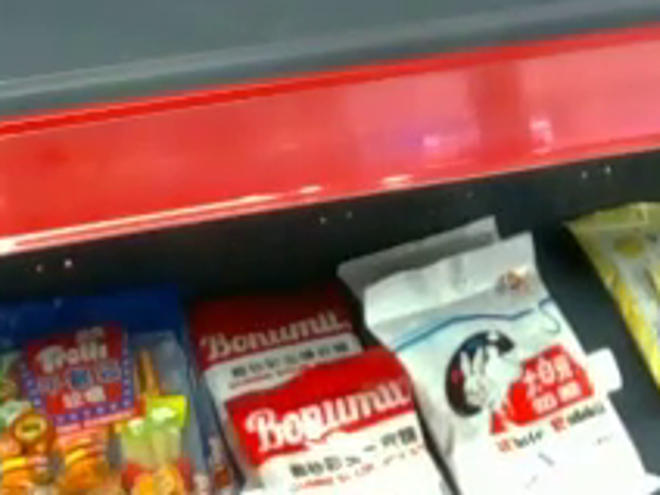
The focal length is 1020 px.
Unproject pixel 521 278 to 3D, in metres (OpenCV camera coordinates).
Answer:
(0.136, 0.026, 0.766)

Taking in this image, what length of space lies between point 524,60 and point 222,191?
103 millimetres

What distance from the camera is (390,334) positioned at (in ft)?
2.340

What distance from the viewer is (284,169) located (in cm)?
32.5

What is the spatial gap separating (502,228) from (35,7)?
22.99 inches

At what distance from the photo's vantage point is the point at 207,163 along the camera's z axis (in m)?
0.316

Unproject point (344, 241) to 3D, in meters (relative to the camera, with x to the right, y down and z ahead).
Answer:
(0.008, -0.002, 0.816)

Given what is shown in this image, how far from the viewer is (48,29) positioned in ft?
1.055

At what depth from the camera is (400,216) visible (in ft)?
2.696

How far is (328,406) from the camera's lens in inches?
26.50

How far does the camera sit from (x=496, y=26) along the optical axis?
0.336 metres

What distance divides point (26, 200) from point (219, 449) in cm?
39.9

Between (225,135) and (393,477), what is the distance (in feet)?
1.285

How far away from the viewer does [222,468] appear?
66.3 cm

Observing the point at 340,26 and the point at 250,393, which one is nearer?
the point at 340,26

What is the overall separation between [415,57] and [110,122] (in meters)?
0.097

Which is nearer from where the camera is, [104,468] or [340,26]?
[340,26]

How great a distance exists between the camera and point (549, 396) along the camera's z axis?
0.702 m

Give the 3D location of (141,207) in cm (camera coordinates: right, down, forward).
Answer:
(-5.9, -1.2, 31.3)

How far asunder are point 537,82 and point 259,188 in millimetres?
95
